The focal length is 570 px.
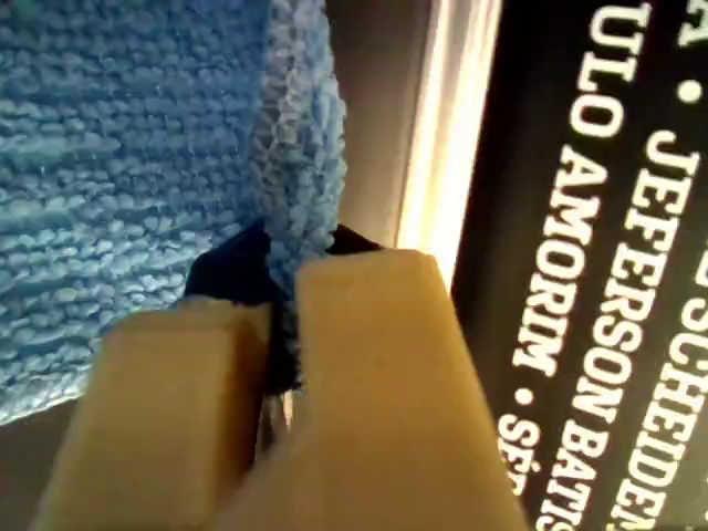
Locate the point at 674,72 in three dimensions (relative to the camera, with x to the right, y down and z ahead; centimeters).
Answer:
(16.2, -11.2, 29.5)

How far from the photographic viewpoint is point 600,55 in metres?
0.308

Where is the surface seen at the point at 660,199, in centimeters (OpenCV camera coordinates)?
(16.6, -4.9, 31.6)

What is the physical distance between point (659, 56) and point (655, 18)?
0.064 ft

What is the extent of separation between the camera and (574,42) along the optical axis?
0.312 m

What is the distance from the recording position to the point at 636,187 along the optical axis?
0.320 m

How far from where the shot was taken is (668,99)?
0.299 m

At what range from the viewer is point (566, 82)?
320 mm

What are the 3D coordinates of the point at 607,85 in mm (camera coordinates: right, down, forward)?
(134, -111, 311)

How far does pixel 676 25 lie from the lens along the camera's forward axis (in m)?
0.288

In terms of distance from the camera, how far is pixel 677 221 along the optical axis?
0.315m

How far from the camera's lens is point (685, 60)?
0.291m

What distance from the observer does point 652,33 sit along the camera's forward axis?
0.294 m
